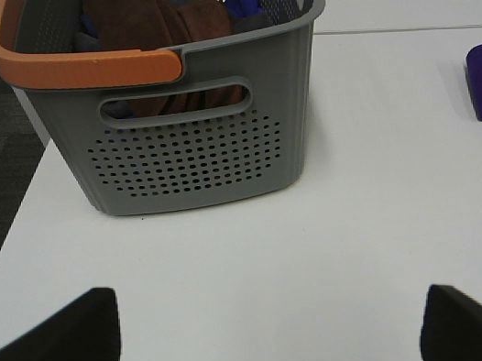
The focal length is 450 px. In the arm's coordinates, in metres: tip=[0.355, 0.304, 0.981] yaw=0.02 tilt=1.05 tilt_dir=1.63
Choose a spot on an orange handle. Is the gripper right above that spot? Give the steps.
Orange handle: at (84, 66)
Where the gripper would land: below the image
Gap right in the image: about -0.125 m
Gap up in the image: about 0.208 m
Image right, in the arm's axes = (cos(yaw), sin(yaw)) = (cos(0.02), sin(0.02)) = (1.000, 0.020)
Image up, in the arm's axes = (-sin(yaw), cos(yaw)) = (-0.020, 1.000)
Move = gap right * image right + gap up * image up = -0.125 * (1.000, 0.020) + 0.208 * (-0.020, 1.000) = (-0.129, 0.205) m
Target = tip + move = (0.355, 0.304) + (-0.129, 0.205) = (0.226, 0.509) m
Distance to move = sqrt((-0.129)^2 + 0.205^2) = 0.242 m
Lined up (within 0.02 m)? 0.242 >= 0.02, so no
